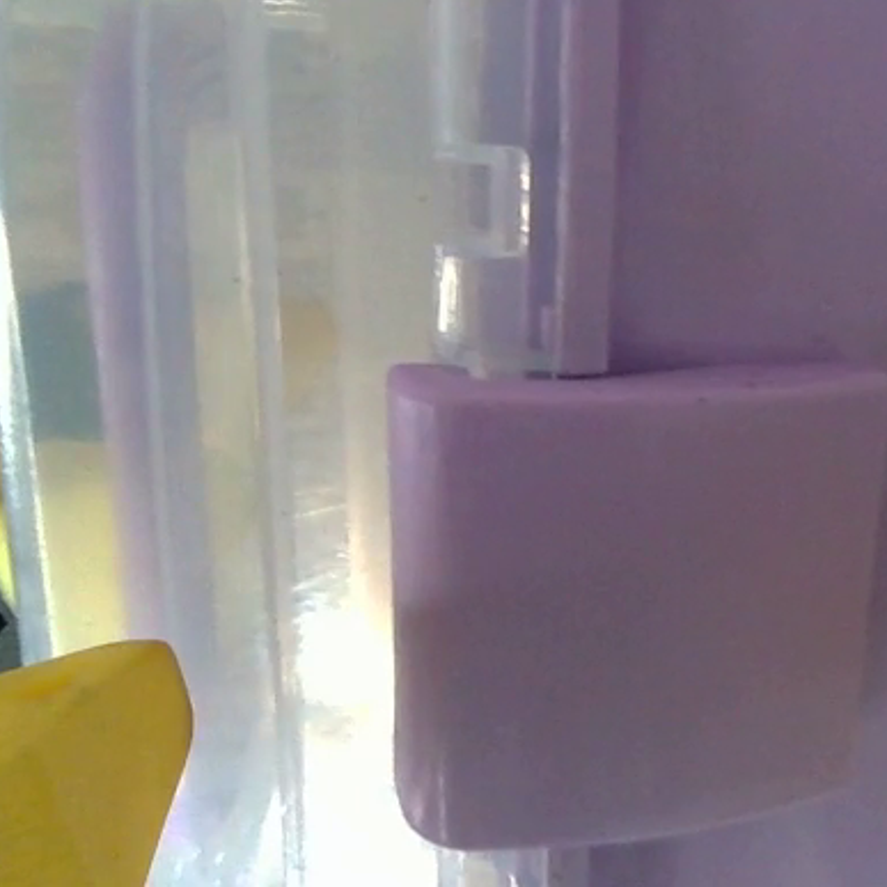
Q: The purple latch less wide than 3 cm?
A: no
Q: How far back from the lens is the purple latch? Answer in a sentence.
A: The purple latch appears at a camera distance of 7.9 cm.
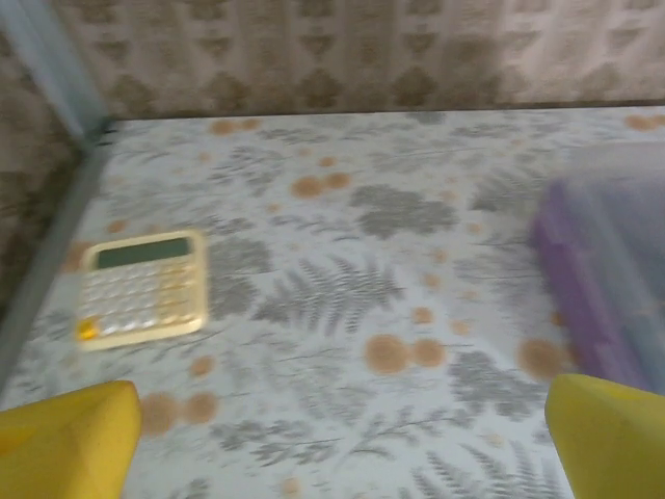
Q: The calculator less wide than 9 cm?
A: no
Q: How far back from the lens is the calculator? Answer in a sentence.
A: The calculator appears at a camera distance of 40.6 cm.
